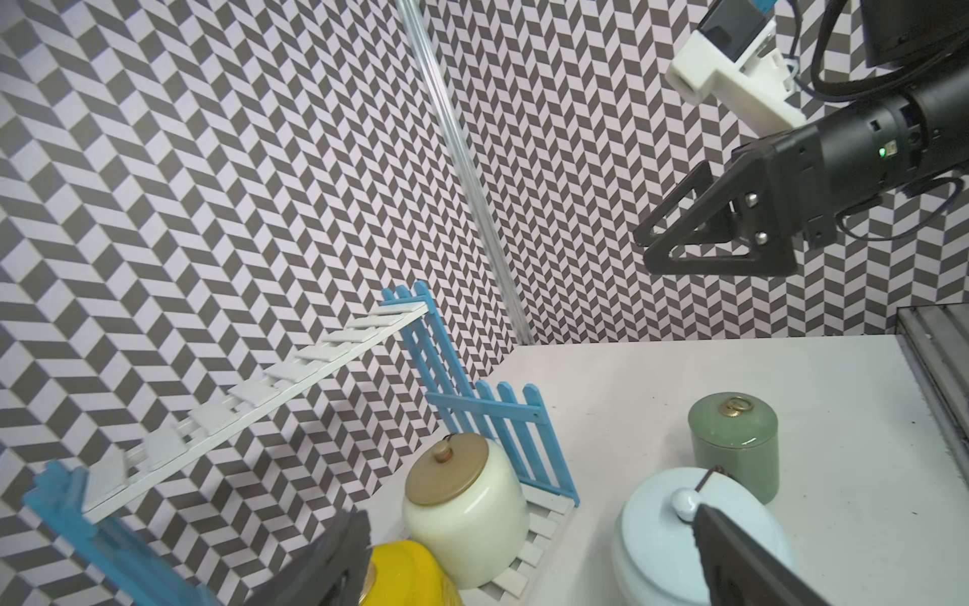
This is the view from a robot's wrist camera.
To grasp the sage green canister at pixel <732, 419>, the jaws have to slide right.
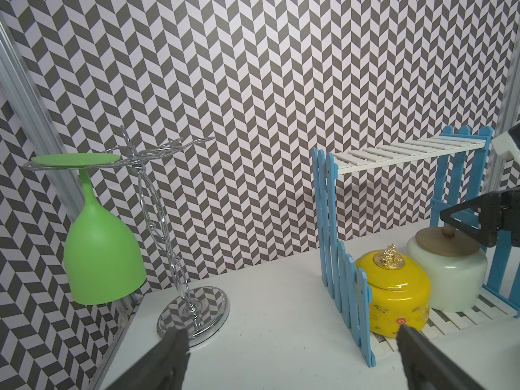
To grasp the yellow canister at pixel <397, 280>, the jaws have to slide right.
